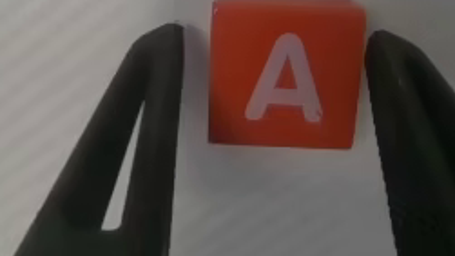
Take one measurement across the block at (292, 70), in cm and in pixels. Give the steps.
Actual size ≈ 2.8 cm
Opposite edges: (211, 67), (359, 74)
Apparent size = √((359 − 211)² + (74 − 67)²) = 148 px
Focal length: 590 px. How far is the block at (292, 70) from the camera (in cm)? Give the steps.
Distance = focal length × actual size ÷ apparent size = 590 × 2.8 ÷ 148 = 11.2 cm
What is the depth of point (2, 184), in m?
0.134
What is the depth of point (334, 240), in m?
0.136
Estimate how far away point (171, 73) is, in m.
0.116
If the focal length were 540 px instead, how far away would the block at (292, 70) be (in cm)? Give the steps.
Distance = focal length × actual size ÷ apparent size = 540 × 2.8 ÷ 148 = 10.2 cm
